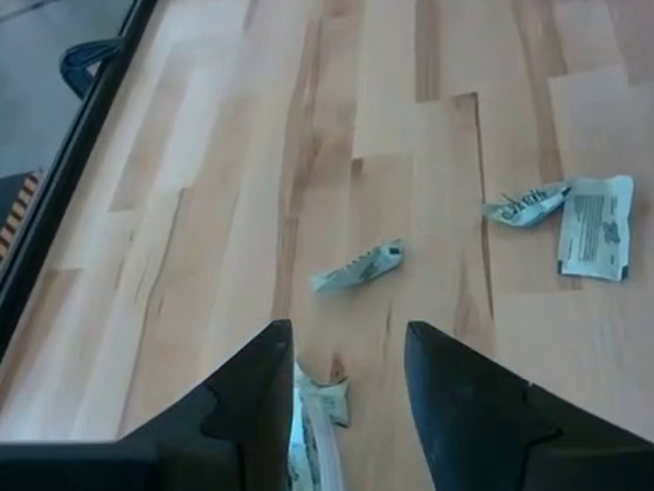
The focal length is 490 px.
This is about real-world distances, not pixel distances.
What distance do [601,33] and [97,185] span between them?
41.3cm

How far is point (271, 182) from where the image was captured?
36.3cm

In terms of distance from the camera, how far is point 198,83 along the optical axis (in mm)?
463

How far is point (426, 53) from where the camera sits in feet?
1.24

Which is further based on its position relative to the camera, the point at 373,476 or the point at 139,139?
the point at 139,139

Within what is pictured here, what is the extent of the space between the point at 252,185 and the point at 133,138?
0.16 meters

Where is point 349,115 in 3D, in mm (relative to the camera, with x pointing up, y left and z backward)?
(98, -16, -372)

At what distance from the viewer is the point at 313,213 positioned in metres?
0.33

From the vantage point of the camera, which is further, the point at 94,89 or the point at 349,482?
the point at 94,89

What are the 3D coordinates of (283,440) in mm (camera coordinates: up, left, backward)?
(-35, 8, -86)

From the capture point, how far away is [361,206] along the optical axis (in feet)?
1.06

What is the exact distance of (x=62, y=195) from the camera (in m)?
0.43

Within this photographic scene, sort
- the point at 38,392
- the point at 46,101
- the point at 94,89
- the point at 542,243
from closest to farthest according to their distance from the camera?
the point at 542,243, the point at 38,392, the point at 94,89, the point at 46,101

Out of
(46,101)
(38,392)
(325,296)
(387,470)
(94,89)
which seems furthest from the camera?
(46,101)

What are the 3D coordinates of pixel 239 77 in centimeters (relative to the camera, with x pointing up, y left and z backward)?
(15.3, 8.1, -44.6)

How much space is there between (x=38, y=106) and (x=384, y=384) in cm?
274.4

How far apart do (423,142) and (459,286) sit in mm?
111

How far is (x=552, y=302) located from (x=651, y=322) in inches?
1.68

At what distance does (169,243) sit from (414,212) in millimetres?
184

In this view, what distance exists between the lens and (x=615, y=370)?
8.91 inches

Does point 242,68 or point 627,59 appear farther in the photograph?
point 242,68

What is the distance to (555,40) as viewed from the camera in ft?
1.12

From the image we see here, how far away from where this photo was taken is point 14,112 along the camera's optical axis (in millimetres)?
2474
